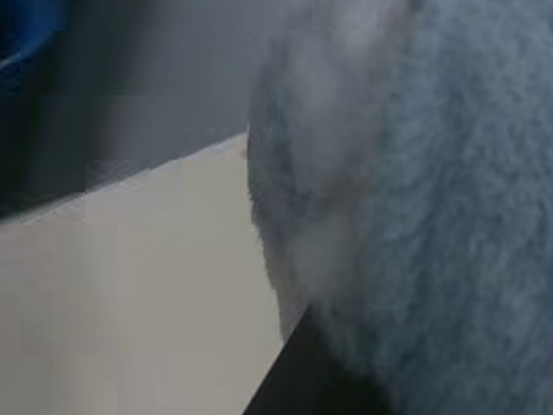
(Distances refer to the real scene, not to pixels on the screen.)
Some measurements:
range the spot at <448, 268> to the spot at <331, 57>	2.4 cm
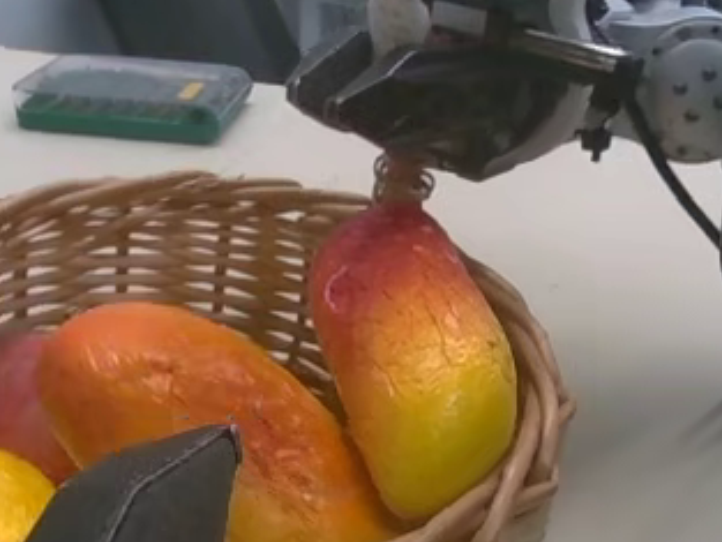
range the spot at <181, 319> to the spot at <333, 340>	4.0 cm
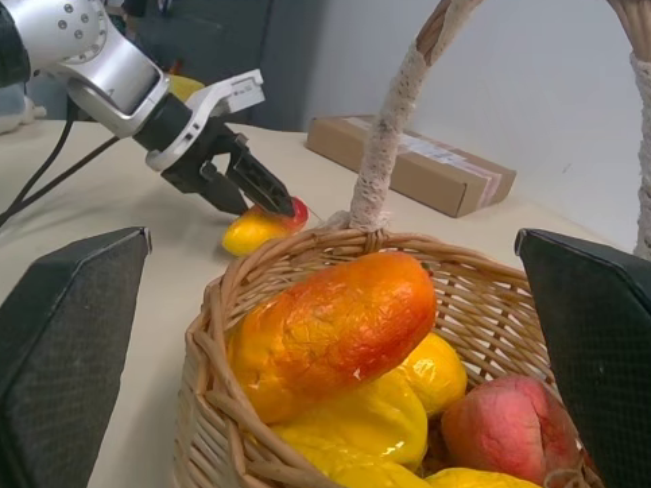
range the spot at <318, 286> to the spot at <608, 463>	16.4 cm
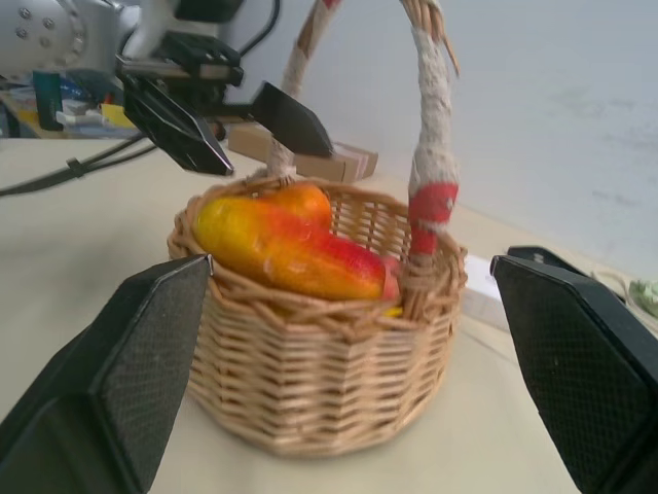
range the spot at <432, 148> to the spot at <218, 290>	12.3 cm
